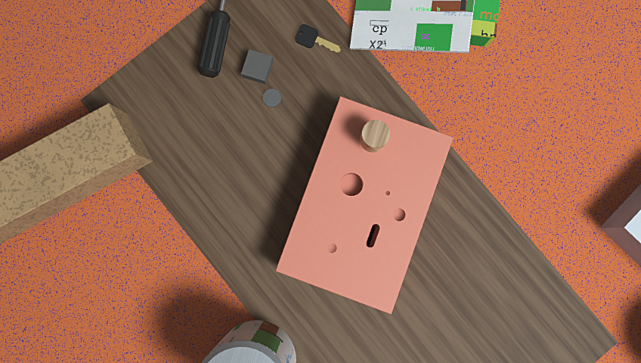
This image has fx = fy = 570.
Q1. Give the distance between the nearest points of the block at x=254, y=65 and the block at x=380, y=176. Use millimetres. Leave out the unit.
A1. 75

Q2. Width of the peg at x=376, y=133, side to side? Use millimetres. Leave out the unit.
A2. 24

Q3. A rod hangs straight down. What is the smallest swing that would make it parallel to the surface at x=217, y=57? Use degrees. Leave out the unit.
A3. 38

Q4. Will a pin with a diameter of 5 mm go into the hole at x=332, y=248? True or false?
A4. True.

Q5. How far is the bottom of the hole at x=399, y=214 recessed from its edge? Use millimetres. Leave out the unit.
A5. 6

